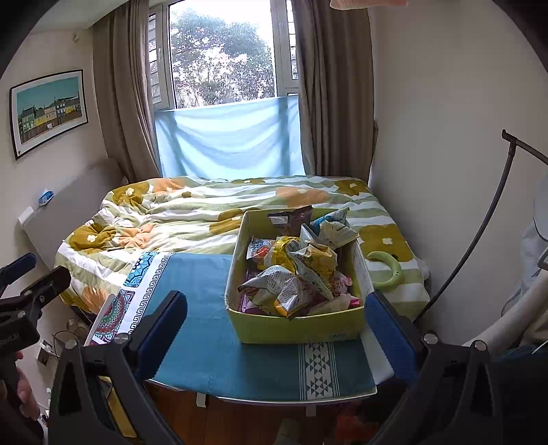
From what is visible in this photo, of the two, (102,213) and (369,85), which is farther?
(369,85)

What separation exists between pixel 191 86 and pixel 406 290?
1954 millimetres

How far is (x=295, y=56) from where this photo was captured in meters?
1.190

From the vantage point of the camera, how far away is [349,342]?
367mm

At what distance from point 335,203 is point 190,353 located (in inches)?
40.85

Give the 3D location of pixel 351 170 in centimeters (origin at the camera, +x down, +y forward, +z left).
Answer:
(-52.4, 159.7, -62.5)

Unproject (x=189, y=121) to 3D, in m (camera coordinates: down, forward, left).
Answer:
(-0.945, 1.477, 0.712)

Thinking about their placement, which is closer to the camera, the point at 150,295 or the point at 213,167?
the point at 150,295

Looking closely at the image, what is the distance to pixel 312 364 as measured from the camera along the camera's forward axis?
0.343 m

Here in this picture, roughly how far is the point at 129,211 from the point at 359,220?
1.419 metres

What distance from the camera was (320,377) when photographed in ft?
1.042

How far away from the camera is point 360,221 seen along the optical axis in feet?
3.304

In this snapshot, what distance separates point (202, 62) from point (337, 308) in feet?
6.117

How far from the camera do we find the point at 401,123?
0.950 meters

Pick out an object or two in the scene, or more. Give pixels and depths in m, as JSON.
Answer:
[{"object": "dark brown pouch", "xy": [291, 217], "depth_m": 0.517}, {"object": "blue-and-white bag", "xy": [334, 222], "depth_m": 0.457}, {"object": "yellow-green cardboard box", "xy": [298, 328], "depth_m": 0.327}]

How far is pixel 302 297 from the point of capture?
34.6 centimetres

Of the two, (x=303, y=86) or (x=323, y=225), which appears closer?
(x=323, y=225)

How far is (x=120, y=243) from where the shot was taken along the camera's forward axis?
0.979 metres
